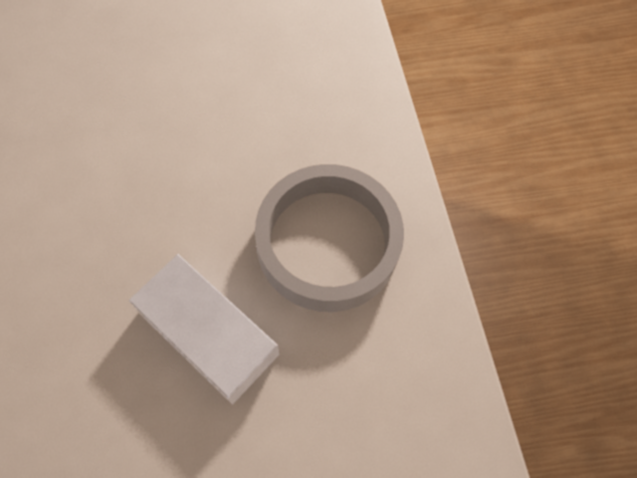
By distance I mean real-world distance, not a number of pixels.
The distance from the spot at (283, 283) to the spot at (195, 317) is 6 cm.
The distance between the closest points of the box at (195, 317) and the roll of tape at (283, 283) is 3 cm.
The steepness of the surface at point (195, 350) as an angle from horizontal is 0°.
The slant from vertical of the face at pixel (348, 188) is 0°.
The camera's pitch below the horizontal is 67°.
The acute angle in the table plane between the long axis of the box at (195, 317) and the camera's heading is 53°.
